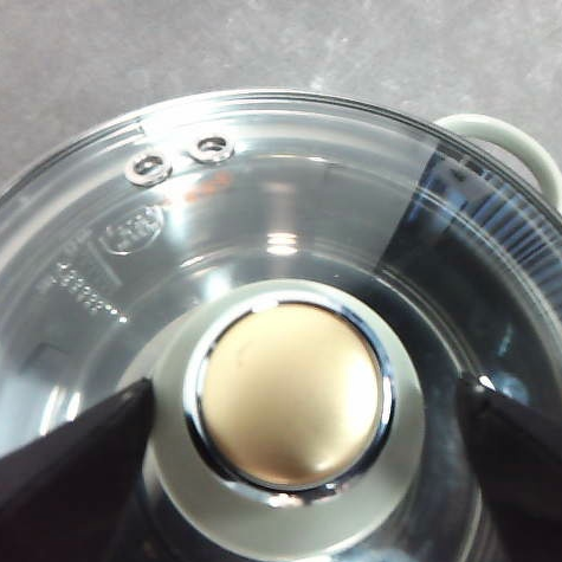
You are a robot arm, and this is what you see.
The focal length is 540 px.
Let me know the depth of the knob. (in cm)
11.4 centimetres
